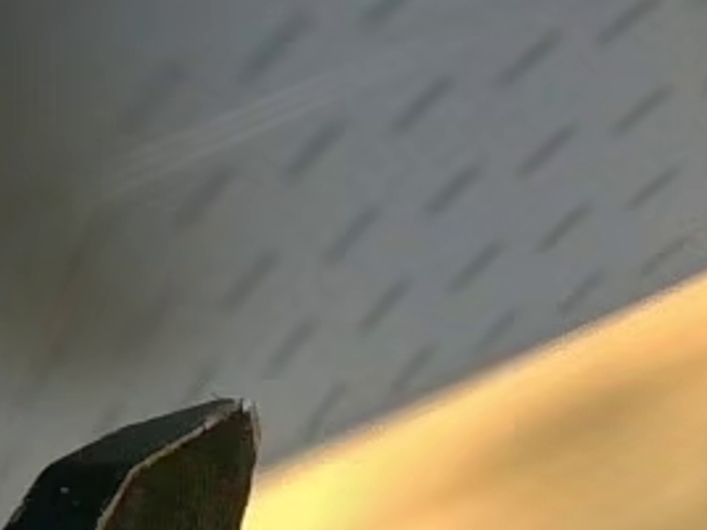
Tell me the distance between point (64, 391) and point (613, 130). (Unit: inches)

5.4

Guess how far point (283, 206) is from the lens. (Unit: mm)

229

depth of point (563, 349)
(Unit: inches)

10.6

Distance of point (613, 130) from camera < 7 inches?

no

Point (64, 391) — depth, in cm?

24.6

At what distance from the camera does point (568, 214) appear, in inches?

9.8

